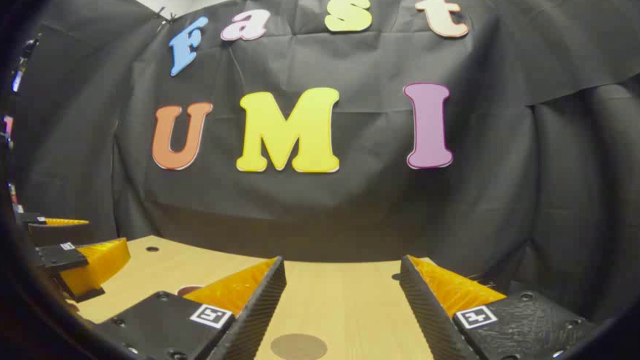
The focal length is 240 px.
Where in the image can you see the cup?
(190, 289)

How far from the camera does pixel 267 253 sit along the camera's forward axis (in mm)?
782

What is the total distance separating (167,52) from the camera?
966 millimetres

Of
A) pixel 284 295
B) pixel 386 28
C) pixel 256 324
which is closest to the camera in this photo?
pixel 256 324

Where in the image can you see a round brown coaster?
[298,347]

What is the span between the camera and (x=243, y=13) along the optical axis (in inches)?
35.12

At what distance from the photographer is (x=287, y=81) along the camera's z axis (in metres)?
0.800

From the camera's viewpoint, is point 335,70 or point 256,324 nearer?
point 256,324

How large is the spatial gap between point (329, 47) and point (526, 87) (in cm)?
81.9

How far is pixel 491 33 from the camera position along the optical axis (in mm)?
614

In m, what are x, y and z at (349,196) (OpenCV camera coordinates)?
(0.089, 0.060, 0.715)

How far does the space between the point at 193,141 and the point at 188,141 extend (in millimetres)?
26

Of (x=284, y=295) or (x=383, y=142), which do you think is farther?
(x=383, y=142)

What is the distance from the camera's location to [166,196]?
0.830 m

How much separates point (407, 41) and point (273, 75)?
1.848 feet

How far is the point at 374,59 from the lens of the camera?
0.757 m

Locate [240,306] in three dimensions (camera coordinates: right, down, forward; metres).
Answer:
(-0.041, 0.072, 0.096)

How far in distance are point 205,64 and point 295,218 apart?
0.888m

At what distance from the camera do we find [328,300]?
505 mm
